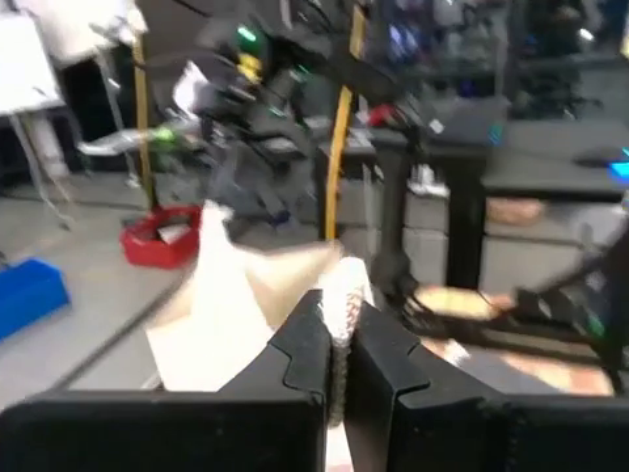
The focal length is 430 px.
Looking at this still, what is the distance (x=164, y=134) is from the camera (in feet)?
8.497

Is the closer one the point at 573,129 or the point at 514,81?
the point at 573,129

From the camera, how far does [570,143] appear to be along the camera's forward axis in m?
1.163

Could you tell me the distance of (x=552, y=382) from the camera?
2.441ft

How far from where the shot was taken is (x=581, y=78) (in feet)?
9.479

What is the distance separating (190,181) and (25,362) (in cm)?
195.6

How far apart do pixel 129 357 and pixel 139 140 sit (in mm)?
1333

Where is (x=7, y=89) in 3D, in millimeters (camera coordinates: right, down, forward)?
(-3036, -1446, 3928)

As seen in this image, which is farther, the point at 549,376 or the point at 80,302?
the point at 80,302

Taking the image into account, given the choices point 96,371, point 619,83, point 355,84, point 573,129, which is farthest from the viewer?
point 619,83

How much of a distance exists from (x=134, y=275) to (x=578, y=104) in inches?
124.45

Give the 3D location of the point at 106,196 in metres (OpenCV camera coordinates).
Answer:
(-2.118, -0.407, 4.152)

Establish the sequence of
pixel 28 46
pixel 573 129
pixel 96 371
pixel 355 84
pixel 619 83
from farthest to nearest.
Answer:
pixel 28 46 → pixel 619 83 → pixel 96 371 → pixel 573 129 → pixel 355 84

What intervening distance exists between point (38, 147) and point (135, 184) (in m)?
1.240

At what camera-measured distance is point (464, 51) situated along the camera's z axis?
9.962 ft

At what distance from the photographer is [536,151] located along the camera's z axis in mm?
1147

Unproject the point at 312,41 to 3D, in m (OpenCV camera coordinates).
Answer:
(-0.004, -0.245, 0.537)

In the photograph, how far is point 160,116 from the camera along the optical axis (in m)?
3.525

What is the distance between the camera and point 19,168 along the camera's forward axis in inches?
173.37

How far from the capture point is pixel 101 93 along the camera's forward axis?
4.229 metres

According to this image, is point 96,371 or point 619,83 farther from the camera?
point 619,83

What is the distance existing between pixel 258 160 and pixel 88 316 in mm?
2275

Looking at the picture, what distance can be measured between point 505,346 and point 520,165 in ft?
1.609
